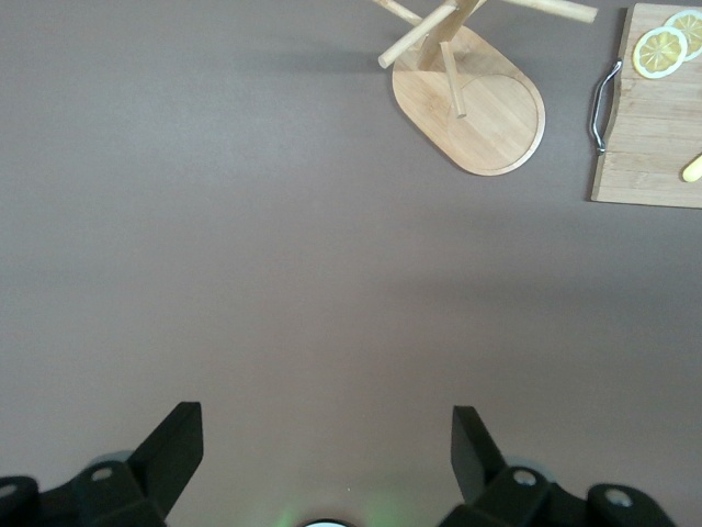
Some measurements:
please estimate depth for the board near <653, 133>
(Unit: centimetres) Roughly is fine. 55cm
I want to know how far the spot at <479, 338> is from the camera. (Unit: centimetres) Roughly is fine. 63cm
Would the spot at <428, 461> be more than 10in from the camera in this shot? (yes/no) yes
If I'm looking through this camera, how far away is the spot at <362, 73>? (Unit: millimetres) 552mm
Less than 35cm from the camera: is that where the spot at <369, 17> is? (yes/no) no
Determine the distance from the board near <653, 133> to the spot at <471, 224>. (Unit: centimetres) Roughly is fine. 26cm
